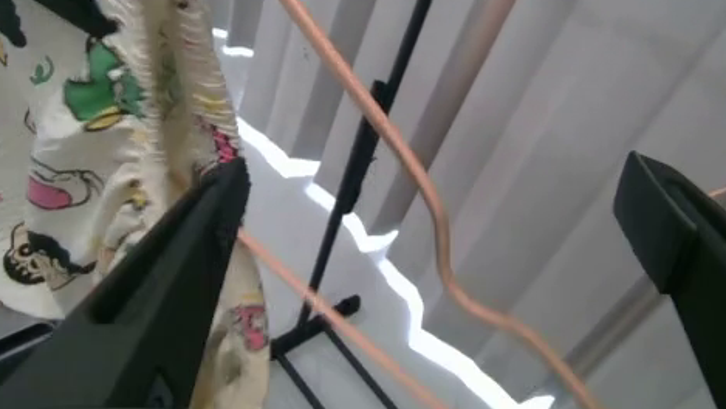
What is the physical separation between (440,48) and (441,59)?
26 mm

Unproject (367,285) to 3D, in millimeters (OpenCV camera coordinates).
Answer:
(15, 230, 1441)

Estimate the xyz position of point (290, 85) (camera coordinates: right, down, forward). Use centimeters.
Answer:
(-22.5, -36.9, 156.1)

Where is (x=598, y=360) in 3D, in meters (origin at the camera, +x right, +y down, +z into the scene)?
(0.519, 0.343, 1.084)

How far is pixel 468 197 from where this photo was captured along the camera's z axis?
1233 millimetres

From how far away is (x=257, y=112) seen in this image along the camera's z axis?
5.640ft

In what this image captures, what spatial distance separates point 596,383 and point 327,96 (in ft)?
3.411

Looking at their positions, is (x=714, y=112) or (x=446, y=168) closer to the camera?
(x=714, y=112)

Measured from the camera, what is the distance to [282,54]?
1538mm

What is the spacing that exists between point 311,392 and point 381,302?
0.323 meters

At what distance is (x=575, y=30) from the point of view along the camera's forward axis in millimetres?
927

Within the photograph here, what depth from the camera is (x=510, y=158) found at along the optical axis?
1104 mm

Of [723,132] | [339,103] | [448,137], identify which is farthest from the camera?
[339,103]

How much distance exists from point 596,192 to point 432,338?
0.618m

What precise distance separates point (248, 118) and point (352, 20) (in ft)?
1.969

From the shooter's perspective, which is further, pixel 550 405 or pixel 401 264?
pixel 401 264

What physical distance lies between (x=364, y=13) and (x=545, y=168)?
0.638 meters

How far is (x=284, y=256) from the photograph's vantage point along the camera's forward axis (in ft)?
4.755

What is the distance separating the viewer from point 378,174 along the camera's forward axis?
57.06 inches

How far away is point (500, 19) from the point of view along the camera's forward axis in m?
1.057

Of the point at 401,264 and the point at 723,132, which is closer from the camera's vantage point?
the point at 723,132

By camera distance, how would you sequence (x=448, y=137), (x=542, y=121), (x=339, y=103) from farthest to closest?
(x=339, y=103), (x=448, y=137), (x=542, y=121)

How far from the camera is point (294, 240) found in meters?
1.494
